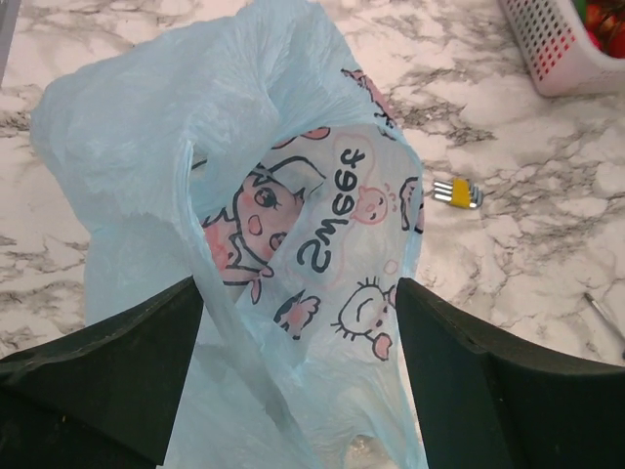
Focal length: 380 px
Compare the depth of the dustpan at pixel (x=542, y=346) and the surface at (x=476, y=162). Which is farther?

Not found.

